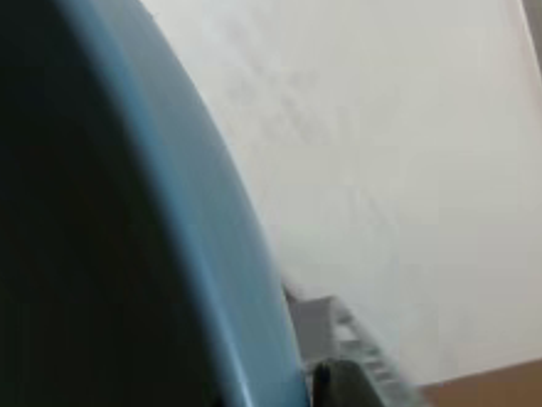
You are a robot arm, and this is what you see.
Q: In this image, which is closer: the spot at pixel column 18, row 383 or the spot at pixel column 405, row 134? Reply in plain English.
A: Between the spot at pixel column 405, row 134 and the spot at pixel column 18, row 383, the nearer to the camera turns out to be the spot at pixel column 18, row 383.
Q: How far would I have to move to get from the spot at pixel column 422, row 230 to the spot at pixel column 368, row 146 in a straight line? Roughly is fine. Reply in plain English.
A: As the crow flies, the spot at pixel column 422, row 230 to the spot at pixel column 368, row 146 is 181 mm.
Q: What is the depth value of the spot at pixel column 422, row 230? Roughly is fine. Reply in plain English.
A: The photo places the spot at pixel column 422, row 230 at a depth of 914 mm.
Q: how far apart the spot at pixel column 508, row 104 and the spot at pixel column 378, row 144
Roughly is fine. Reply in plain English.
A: The real-world distance between the spot at pixel column 508, row 104 and the spot at pixel column 378, row 144 is approximately 129 mm.
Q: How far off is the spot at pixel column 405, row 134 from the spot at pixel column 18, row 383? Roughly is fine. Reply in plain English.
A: The spot at pixel column 18, row 383 and the spot at pixel column 405, row 134 are 668 mm apart.
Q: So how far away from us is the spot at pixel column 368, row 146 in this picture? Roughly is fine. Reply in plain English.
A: Along the camera's viewing axis, the spot at pixel column 368, row 146 is 775 mm out.
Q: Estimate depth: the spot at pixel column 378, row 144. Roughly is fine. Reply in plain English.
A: From the viewpoint of this photo, the spot at pixel column 378, row 144 is 776 mm away.
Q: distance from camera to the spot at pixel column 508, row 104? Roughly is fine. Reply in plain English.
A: The distance from the camera to the spot at pixel column 508, row 104 is 744 mm.
